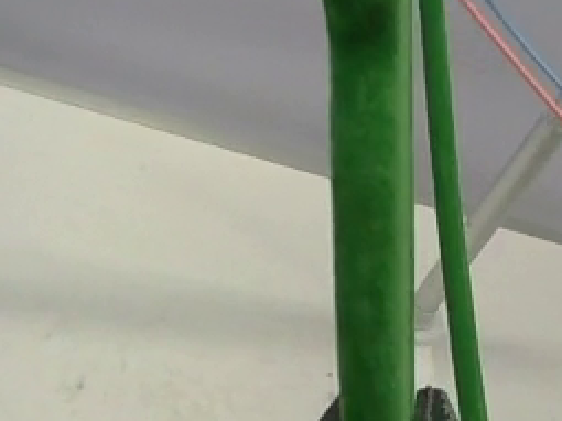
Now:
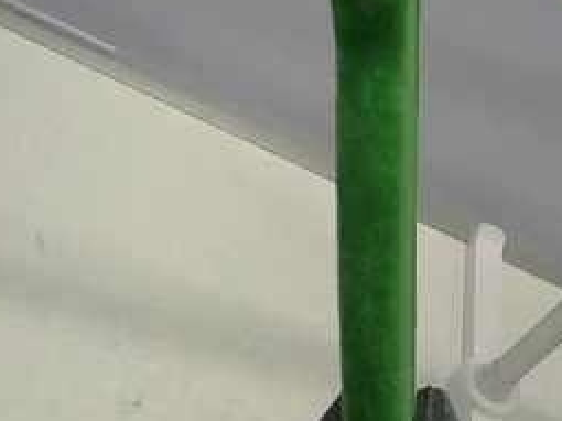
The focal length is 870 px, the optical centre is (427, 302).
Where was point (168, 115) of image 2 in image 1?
[59, 111]
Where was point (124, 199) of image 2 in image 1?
[31, 197]
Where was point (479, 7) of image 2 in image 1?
out of view
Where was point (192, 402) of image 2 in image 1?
[132, 376]
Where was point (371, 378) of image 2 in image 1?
on the gripper
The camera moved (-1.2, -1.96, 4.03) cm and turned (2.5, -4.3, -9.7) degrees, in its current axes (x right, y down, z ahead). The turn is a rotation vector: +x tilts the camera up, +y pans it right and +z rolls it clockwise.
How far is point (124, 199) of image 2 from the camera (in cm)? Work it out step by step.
Same point in image 1: (31, 197)
Lens distortion: small
Without the rotation = (31, 197) rotated by (-2.5, 4.3, 9.7) degrees = (128, 180)
Shift in y = 180 - 199 = -19 px
Pixels from centre = 180 - 302 = -122 px
Depth = (focal length × move down - pixels from centre × move ahead) / shift = (870 × (-1.96) - (-122) × 4.03) / (-19) = (-1705.2 - (-491.66)) / (-19) = -1213.54 / (-19) = 63.9 cm
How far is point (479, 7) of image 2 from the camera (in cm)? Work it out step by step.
Same point in image 1: out of view, so can't triangulate
Depth by eye ≈ 69.6 cm
